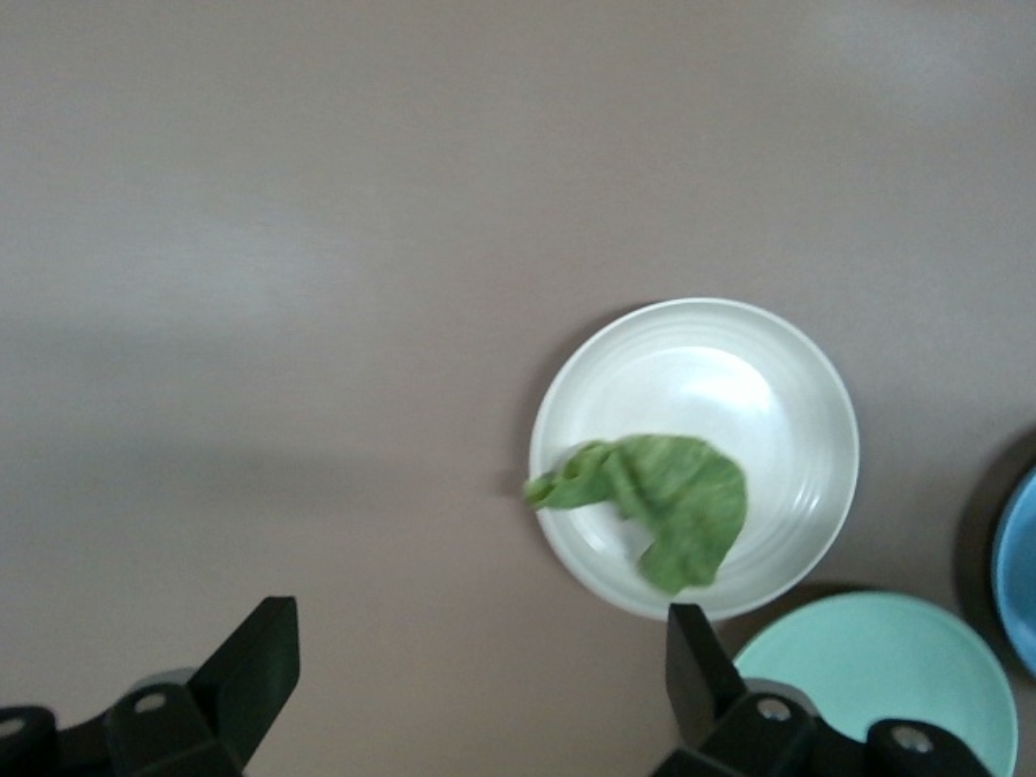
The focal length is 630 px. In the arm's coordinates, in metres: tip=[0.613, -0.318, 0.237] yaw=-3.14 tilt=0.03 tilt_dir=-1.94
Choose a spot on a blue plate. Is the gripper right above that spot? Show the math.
Blue plate: at (1009, 567)
Where the gripper would land: (504, 469)
Error right in the picture ≈ 0.319 m
Error up in the picture ≈ -0.067 m
Picture right, in the arm's axes = (cos(yaw), sin(yaw)) = (cos(-3.14), sin(-3.14)) = (-1.000, -0.002)
Picture up, in the arm's axes = (-sin(yaw), cos(yaw)) = (0.002, -1.000)
Move = error right × picture right + error up × picture up = 0.319 × (-1.000, -0.002) + (-0.067) × (0.002, -1.000) = (-0.319, 0.066) m
Goal = tip + move = (0.613, -0.318) + (-0.319, 0.066) = (0.294, -0.252) m
Distance to move = √((-0.319)² + 0.066²) = 0.326 m
Lined up (within 0.02 m)? 0.326 ≥ 0.02, so no
